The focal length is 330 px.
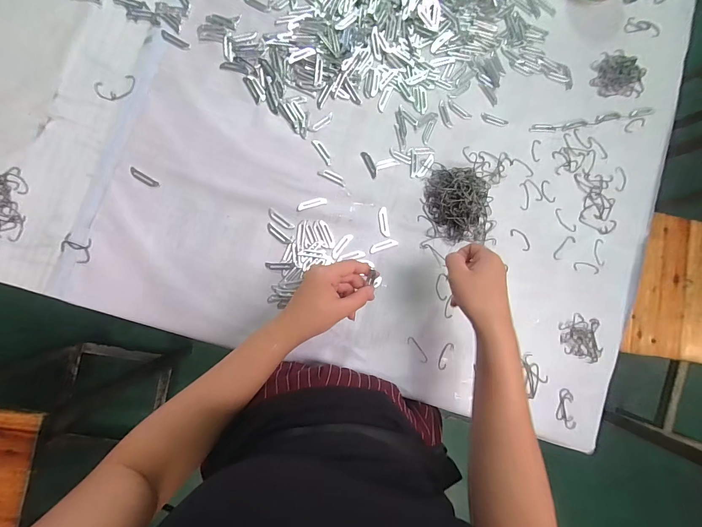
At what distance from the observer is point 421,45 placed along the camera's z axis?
491 millimetres

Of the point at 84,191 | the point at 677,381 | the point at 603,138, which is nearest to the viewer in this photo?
the point at 84,191

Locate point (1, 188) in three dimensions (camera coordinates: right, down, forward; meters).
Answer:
(-0.440, -0.094, 0.417)

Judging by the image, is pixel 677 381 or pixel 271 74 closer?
pixel 271 74

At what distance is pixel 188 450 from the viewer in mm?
293

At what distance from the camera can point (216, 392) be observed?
314mm

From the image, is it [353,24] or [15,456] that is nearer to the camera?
[353,24]

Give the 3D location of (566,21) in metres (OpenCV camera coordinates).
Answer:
(0.338, -0.379, 0.522)

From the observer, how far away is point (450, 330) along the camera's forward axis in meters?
0.469

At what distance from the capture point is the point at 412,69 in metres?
0.487

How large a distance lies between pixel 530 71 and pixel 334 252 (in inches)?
16.20

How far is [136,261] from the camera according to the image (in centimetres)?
42.4

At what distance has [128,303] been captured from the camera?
0.412 m

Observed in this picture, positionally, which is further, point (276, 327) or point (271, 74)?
point (271, 74)

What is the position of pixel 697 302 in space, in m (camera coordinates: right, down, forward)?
(0.731, 0.082, 0.702)

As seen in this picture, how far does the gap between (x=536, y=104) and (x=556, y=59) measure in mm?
79

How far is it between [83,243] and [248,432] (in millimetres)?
322

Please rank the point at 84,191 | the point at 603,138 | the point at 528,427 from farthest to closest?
the point at 603,138 > the point at 84,191 > the point at 528,427

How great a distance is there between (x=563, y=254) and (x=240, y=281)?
1.530 feet

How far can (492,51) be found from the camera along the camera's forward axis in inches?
19.83

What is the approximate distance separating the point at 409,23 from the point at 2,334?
152.4 centimetres

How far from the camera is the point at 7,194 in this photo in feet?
1.377

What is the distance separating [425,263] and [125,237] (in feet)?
1.318
